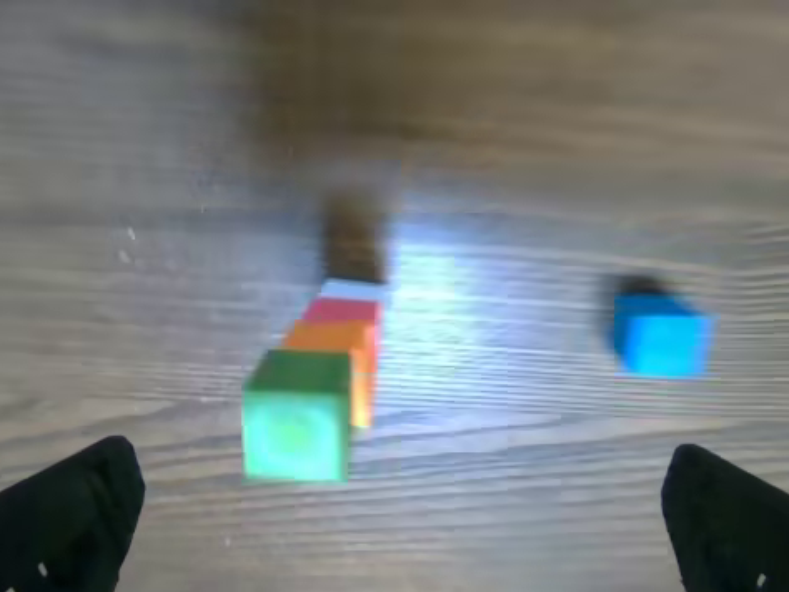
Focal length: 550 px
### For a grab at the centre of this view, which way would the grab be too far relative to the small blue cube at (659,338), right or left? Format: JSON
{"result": "left"}

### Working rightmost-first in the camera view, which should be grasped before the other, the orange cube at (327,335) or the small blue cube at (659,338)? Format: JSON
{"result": "the small blue cube"}

